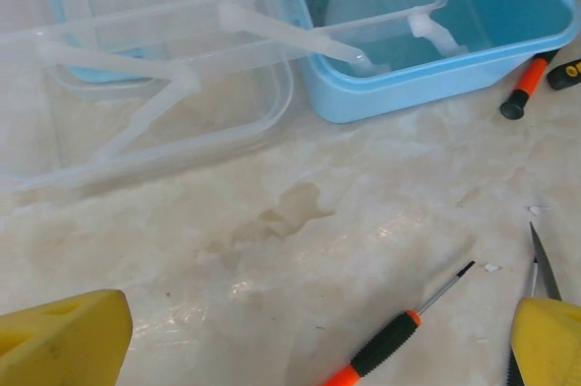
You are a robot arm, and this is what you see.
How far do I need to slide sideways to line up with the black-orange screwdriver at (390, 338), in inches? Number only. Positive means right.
+1.5
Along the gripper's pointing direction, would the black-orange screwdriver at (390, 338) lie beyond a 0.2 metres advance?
no
